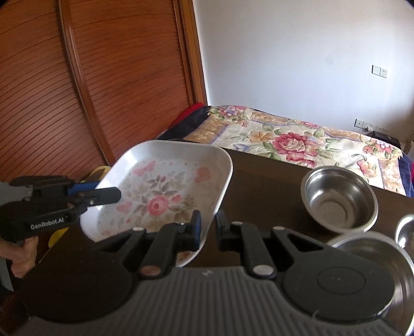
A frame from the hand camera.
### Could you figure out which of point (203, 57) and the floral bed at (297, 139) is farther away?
point (203, 57)

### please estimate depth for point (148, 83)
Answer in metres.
~0.885 m

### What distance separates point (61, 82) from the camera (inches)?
~20.3 in

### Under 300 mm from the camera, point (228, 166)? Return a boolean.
true

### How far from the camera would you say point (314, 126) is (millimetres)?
~1080 mm

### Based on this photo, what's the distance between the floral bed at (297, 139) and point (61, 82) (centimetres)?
~117.6 cm

